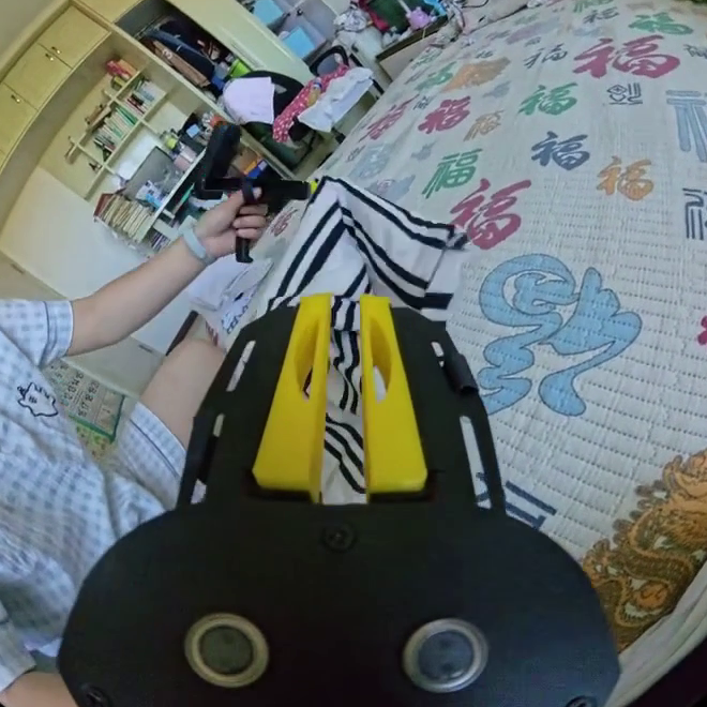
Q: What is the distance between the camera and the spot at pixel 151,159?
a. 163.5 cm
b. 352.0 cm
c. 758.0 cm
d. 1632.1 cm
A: a.
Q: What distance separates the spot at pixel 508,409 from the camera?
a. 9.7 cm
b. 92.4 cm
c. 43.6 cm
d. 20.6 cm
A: d.
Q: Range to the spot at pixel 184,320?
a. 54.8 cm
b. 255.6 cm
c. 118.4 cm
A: b.
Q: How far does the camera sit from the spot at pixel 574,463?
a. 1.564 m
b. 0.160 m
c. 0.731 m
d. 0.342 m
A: b.
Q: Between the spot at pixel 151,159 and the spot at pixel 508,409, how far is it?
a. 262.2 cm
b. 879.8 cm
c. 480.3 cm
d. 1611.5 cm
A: a.
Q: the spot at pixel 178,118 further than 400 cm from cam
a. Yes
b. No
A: b.
